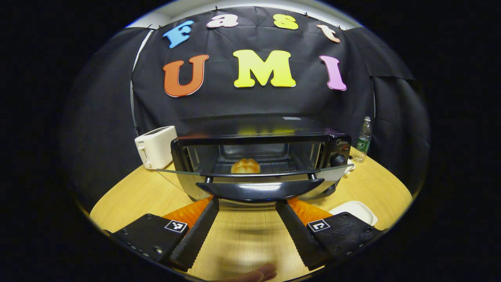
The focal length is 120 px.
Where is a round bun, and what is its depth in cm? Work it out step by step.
Position in the image: (245, 165)
Opposite edges: (231, 166), (259, 166)
Size in pixels = 259 − 231 = 28 px
Actual size ≈ 6.4 cm
Depth = focal length × actual size / size in pixels = 120 × 6.4 / 28 = 27.4 cm
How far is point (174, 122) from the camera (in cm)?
62.0
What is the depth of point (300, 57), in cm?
52.9
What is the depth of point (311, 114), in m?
0.63
